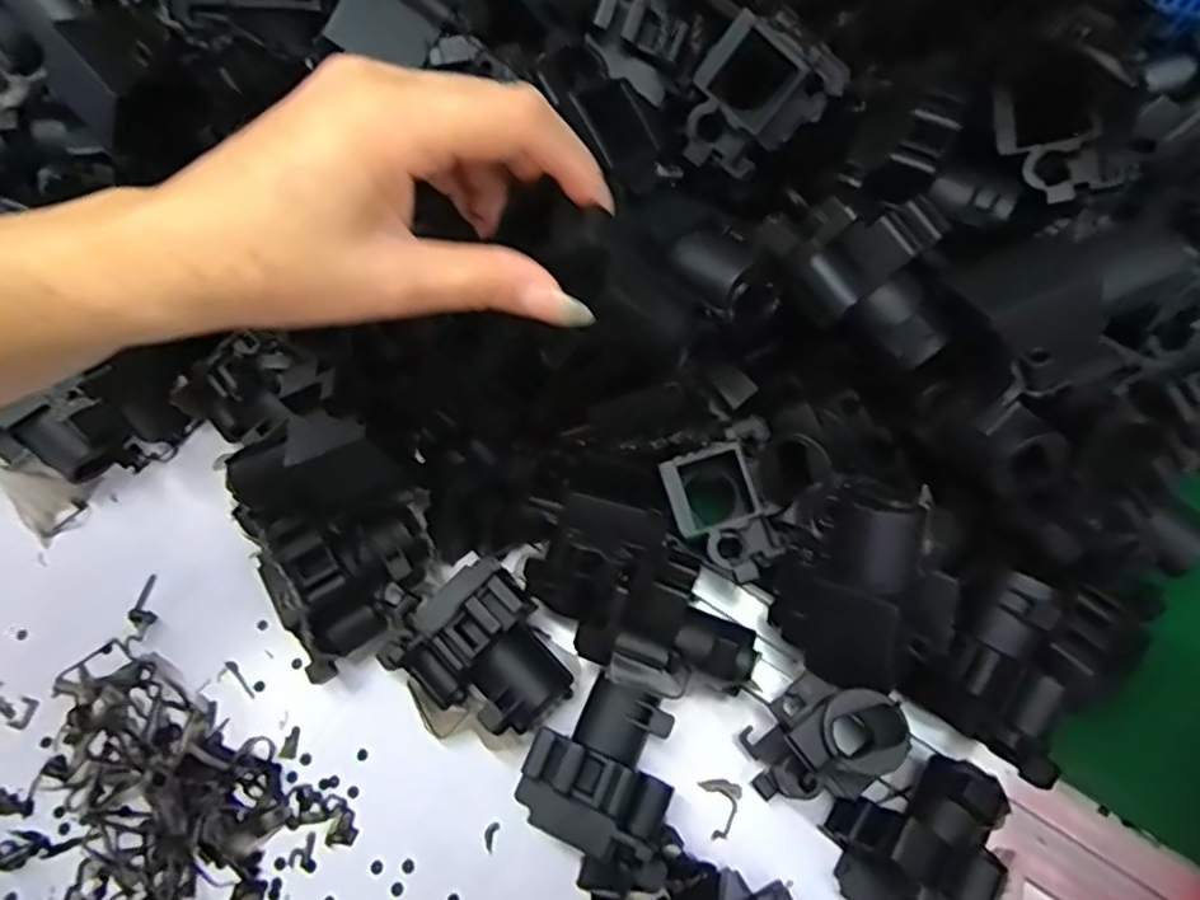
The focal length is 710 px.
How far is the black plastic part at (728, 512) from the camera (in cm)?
29.3
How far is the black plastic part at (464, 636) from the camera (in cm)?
30.2
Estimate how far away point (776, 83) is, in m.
0.29
